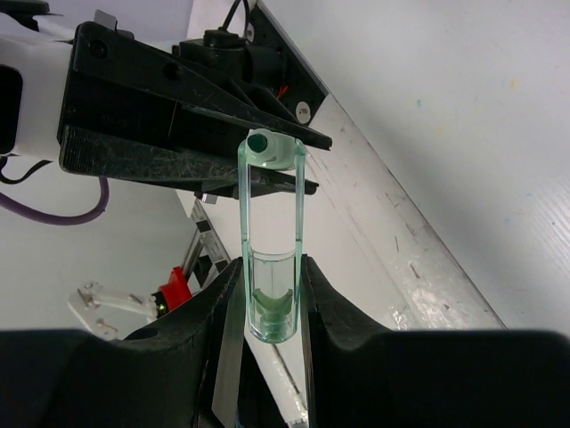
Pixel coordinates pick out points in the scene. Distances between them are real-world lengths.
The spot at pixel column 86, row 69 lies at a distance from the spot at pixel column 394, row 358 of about 7 in.
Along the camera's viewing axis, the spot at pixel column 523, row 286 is 12 in out.
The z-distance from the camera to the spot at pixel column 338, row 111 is 17 in.
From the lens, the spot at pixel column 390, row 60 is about 14 in away.
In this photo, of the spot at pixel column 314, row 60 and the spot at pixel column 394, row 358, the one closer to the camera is the spot at pixel column 394, row 358.
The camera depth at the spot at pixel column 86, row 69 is 6 in.
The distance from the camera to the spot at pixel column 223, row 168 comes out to 7 in.
